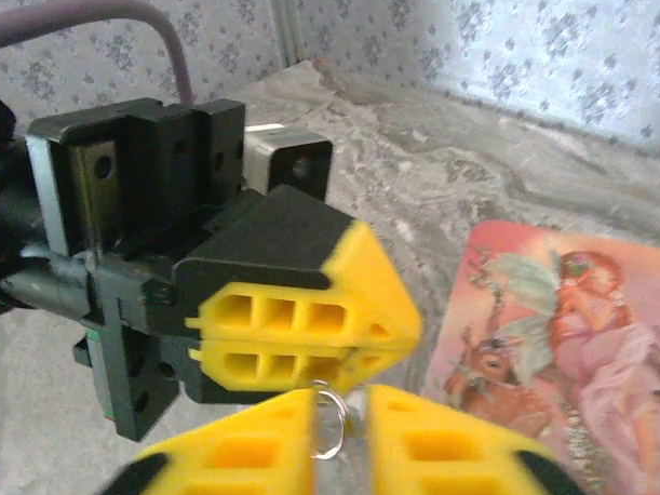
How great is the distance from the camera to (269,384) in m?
0.125

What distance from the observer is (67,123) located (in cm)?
9.8

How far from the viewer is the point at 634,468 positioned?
16.7 cm

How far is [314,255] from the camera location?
11.3 cm

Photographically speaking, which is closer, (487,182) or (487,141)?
(487,182)

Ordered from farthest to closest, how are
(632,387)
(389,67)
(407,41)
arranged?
(389,67) > (407,41) > (632,387)

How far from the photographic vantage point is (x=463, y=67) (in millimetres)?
577

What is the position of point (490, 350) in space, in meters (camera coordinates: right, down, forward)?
(0.081, 0.052, 0.211)

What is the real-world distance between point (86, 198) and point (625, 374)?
230mm

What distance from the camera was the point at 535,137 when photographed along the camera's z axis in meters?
0.500

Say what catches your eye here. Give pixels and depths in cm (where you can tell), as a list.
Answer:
- pink picture-printed box (574, 356): 20.3 cm
- small silvery ring (330, 422)
- bench (422, 173): 47.4 cm

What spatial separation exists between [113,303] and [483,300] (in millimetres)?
189

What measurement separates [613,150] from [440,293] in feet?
0.958

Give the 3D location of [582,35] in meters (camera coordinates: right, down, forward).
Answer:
(0.276, -0.232, 0.452)

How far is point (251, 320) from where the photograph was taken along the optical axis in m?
0.115

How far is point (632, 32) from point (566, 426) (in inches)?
16.95

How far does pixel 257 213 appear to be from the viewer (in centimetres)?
12.7
